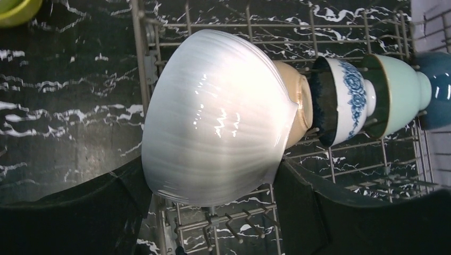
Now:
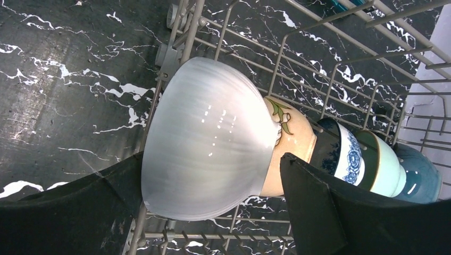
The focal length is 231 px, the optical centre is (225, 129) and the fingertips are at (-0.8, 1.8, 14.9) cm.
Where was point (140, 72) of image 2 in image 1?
[137, 92]
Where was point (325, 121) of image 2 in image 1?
[318, 63]
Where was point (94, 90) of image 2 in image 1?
[108, 121]
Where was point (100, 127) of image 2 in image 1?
[124, 149]
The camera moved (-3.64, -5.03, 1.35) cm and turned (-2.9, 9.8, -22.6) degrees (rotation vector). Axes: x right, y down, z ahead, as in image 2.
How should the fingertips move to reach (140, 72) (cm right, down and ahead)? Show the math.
Match in image 1: (137, 92)
Lens distortion: small
Corrected for the turn = (137, 92) rotated by (2.9, -9.8, 22.6) degrees = (114, 35)
Shift in y = 35 - 72 = -37 px
Pixels from centre = 35 - 129 = -94 px
Depth = (focal length * move down - pixels from centre * move ahead) / shift = (231 * (-5.03) - (-94) * 1.35) / (-37) = (-1161.93 - (-126.9)) / (-37) = -1035.03 / (-37) = 28.0 cm
Right of the camera ~ -10.5 cm
Down from the camera ~ -6.9 cm
Offset = (right, down, depth) - fingertips = (-10.5, -6.9, 28.0) - (-0.8, 1.8, 14.9) = (-9.7, -8.7, 13.1) cm
Is that point where the fingertips would close? no
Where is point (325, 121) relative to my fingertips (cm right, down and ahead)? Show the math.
Match in image 1: (318, 63)
Lens distortion: small
Corrected for the turn = (318, 63) rotated by (2.9, -9.8, 22.6) degrees = (295, 86)
Shift in y = 86 - 121 = -35 px
Pixels from centre = 86 - 129 = -43 px
Depth = (focal length * move down - pixels from centre * move ahead) / shift = (231 * (-5.03) - (-43) * 1.35) / (-35) = (-1161.93 - (-58.05)) / (-35) = -1103.88 / (-35) = 31.5 cm
Right of the camera = (x - centre x) * depth / focal length = (325 - 225) * 31.5 / 231 = 13.6 cm
Down from the camera = (y - centre y) * depth / focal length = (121 - 129) * 31.5 / 231 = -1.1 cm
Offset = (right, down, depth) - fingertips = (13.6, -1.1, 31.5) - (-0.8, 1.8, 14.9) = (14.4, -2.9, 16.6) cm
Is that point where the fingertips would close? no
